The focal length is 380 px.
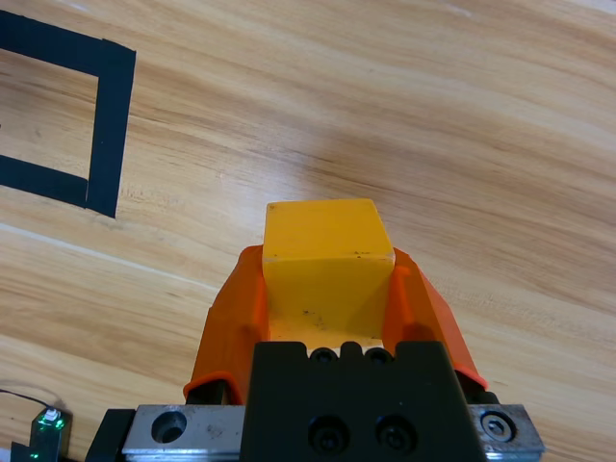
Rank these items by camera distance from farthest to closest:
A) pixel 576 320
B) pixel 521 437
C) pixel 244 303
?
pixel 576 320 > pixel 244 303 > pixel 521 437

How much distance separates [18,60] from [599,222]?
352 millimetres

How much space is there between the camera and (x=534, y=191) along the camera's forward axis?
0.716 ft

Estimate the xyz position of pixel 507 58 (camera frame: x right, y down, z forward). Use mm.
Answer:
(105, -95, 196)

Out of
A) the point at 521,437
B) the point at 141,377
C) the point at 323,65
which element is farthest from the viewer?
the point at 141,377

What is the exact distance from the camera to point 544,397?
0.27 meters

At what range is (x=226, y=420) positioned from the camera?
0.252ft

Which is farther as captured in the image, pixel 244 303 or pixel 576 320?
pixel 576 320

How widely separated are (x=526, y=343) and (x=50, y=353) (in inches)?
13.63

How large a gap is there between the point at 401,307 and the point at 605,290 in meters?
0.20

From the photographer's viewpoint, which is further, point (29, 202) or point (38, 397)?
point (38, 397)

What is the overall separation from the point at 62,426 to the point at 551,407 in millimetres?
371

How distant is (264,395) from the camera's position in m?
0.07

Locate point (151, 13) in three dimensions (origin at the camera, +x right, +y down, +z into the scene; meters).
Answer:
(-0.085, -0.122, 0.202)

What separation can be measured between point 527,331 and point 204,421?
0.792 ft

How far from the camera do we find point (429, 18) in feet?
0.63

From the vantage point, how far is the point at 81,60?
213 millimetres

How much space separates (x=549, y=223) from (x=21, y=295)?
0.36 metres

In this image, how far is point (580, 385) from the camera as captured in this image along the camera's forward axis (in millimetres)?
260

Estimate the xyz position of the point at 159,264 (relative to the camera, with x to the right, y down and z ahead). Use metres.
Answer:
(-0.100, 0.017, 0.253)

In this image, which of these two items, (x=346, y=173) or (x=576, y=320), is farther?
(x=576, y=320)

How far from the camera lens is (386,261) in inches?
4.71

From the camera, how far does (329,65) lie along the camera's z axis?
20.4cm
